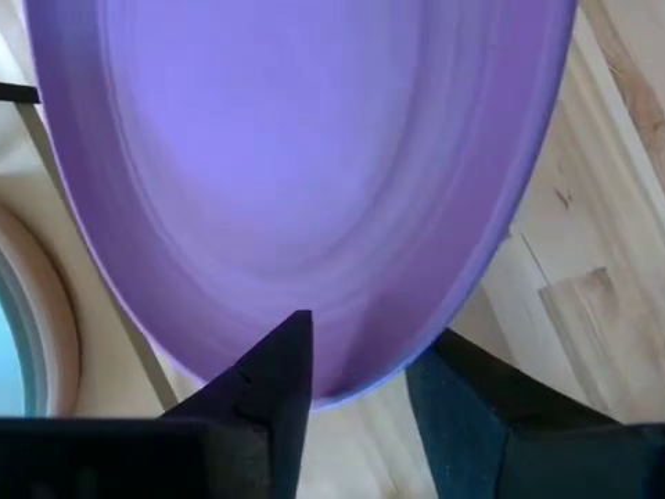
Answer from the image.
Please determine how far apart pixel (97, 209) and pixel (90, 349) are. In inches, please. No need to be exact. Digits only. 5
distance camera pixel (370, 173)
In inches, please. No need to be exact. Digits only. 5
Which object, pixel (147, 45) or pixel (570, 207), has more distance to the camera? pixel (570, 207)
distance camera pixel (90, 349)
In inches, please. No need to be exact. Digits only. 10
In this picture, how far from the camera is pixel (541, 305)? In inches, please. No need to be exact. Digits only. 12
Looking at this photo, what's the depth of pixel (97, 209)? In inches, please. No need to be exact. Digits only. 7
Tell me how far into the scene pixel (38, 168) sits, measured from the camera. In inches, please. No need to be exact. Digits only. 10
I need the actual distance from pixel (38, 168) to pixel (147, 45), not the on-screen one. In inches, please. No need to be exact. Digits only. 5
